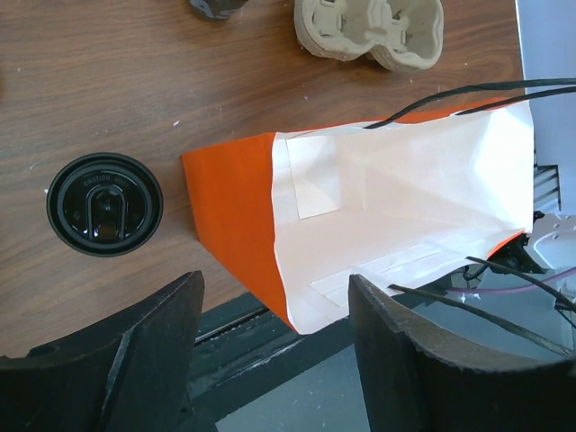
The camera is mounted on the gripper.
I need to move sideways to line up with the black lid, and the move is 0.147m left.
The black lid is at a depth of 0.287m.
